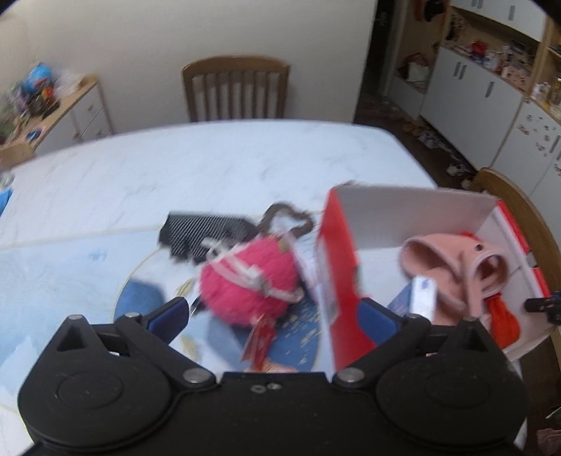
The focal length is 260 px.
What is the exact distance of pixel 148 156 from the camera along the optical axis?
46.8cm

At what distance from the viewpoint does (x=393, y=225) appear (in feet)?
1.02

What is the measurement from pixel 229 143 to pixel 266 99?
0.71 meters

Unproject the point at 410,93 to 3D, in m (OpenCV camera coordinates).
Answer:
(1.421, -1.545, 2.210)

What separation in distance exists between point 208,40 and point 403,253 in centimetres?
114.1

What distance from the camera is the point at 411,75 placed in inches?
85.36

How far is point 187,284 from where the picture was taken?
30.5 cm

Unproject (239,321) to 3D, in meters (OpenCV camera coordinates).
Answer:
(-0.034, 0.076, 0.226)

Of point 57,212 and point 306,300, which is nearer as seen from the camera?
point 306,300

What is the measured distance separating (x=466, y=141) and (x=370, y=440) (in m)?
2.43

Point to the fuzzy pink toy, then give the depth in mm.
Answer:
(245, 280), 212 mm

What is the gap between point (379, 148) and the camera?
53.1 centimetres

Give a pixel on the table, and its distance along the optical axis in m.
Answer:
(211,169), 0.446 m

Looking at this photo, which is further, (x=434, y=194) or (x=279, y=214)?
(x=279, y=214)

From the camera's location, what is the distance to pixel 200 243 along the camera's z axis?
0.33 meters

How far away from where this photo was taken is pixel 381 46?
2.23 metres

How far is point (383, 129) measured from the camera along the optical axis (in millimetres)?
2193

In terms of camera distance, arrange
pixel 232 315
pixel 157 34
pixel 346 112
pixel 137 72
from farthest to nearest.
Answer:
1. pixel 346 112
2. pixel 137 72
3. pixel 157 34
4. pixel 232 315

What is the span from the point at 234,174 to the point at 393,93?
2952 mm
